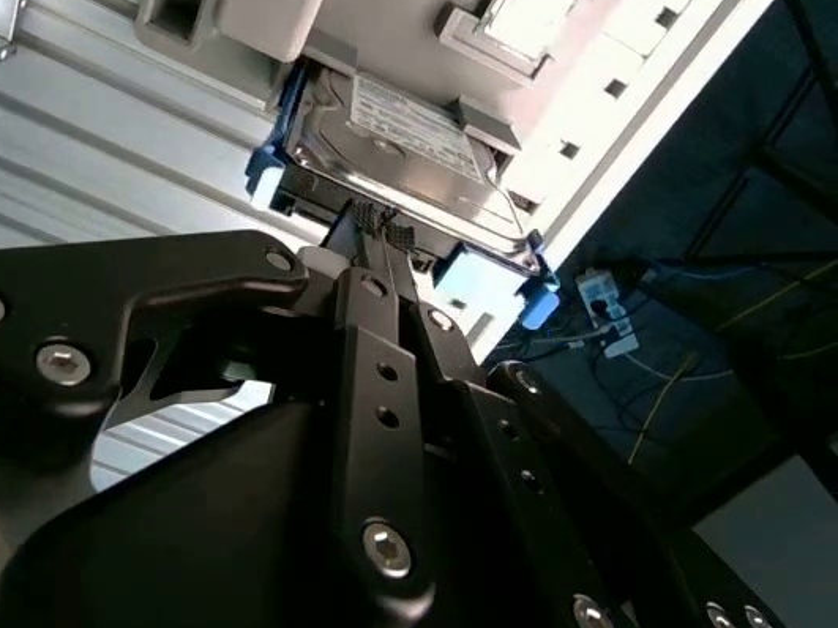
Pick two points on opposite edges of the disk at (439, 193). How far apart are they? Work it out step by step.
Physical size ≈ 9.4 cm
Edges: (292, 128), (522, 230)
Apparent size = √((522 − 292)² + (230 − 128)²) = 252 px
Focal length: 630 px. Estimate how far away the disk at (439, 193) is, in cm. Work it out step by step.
Depth = focal length × physical size / apparent size = 630 × 9.4 / 252 = 23.5 cm
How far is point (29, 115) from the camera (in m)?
0.360
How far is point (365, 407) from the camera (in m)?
0.084
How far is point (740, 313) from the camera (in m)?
1.350
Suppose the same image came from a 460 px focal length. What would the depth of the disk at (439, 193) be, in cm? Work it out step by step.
Depth = focal length × physical size / apparent size = 460 × 9.4 / 252 = 17.2 cm
